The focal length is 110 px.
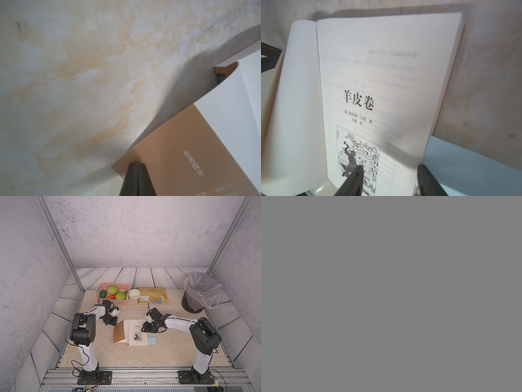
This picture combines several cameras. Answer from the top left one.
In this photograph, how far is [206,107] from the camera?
0.079 metres

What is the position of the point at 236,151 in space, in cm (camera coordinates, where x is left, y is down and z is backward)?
(-8.6, 4.1, -8.7)

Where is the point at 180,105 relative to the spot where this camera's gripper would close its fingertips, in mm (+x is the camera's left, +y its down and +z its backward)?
(-43, -45, -1)

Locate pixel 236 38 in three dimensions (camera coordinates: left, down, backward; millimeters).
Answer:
(-92, -49, -96)

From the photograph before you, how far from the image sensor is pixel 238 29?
0.094 m

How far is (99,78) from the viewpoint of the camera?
0.075 m

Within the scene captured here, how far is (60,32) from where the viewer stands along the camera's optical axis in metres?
0.065

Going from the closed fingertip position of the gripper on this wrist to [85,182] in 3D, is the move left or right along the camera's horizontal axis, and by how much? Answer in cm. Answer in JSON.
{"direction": "left", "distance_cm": 3.8}

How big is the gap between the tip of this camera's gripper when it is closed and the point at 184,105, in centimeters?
6.5

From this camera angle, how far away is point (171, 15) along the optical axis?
0.259 feet

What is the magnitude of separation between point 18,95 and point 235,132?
15.5 centimetres

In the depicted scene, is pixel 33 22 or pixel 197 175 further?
pixel 197 175

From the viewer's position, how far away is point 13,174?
7.4 cm

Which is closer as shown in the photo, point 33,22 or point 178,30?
point 33,22

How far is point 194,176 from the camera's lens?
0.084 metres

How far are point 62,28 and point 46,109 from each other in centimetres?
4.8

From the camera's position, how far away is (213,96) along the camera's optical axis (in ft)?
0.258

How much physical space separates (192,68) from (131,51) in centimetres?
5.4

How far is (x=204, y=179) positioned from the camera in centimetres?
8.2

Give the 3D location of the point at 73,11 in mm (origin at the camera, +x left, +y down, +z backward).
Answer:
(33, -47, -65)

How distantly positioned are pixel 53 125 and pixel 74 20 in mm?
64

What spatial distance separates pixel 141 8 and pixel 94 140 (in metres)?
0.093

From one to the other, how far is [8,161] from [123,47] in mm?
103
